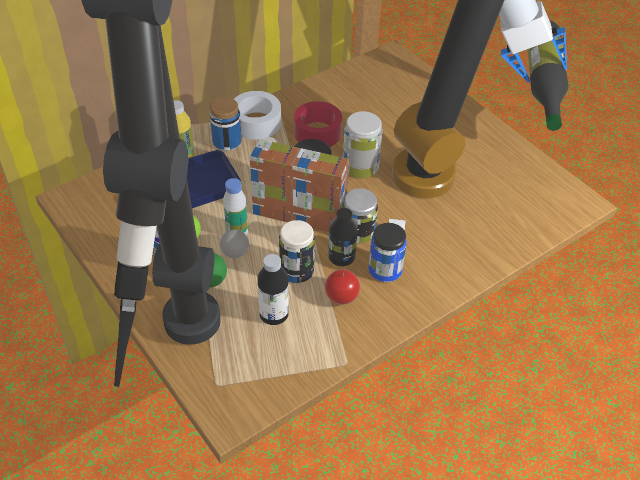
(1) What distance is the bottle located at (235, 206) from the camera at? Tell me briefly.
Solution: 1.61 metres, roughly.
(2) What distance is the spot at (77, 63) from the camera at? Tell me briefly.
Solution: 1.84 metres, roughly.
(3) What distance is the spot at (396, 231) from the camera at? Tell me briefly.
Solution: 1.56 metres, roughly.
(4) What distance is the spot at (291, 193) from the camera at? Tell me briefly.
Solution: 1.65 metres, roughly.
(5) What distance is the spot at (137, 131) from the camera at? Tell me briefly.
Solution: 1.02 metres, roughly.
